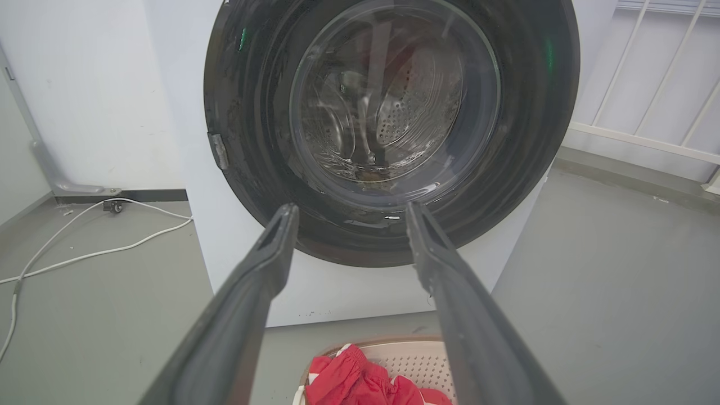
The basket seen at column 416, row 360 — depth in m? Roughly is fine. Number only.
0.48
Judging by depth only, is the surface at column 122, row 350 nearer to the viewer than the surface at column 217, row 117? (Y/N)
N.
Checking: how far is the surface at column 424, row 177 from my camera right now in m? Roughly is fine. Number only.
0.50
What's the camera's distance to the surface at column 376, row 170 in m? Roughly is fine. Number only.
0.50
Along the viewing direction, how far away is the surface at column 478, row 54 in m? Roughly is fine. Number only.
0.38
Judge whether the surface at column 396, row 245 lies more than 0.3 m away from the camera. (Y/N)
Y.
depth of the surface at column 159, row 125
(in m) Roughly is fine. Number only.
0.94
